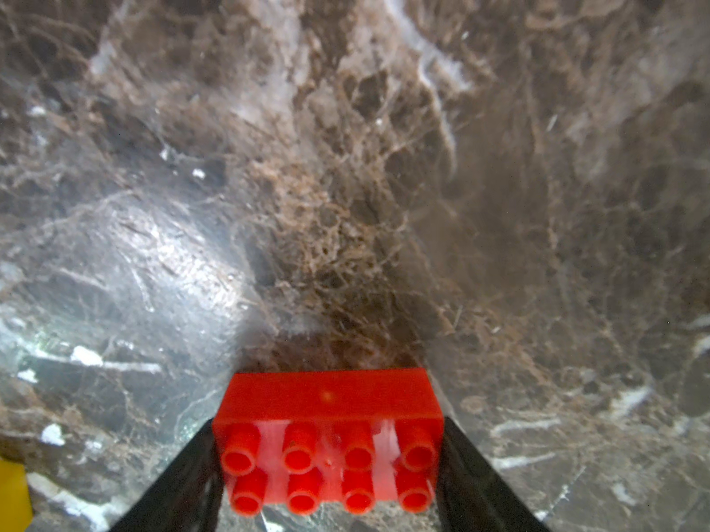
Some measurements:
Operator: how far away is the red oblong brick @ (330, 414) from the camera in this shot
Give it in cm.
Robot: 7.8 centimetres.
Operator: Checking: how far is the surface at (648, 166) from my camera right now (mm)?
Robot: That's 84 millimetres.
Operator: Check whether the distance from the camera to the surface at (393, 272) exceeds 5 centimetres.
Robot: yep
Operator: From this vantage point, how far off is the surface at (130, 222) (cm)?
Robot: Somewhere near 7.7 centimetres.
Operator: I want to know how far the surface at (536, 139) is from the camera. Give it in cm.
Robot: 7.9 centimetres.
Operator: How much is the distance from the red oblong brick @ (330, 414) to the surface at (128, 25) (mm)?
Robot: 99 millimetres or so.
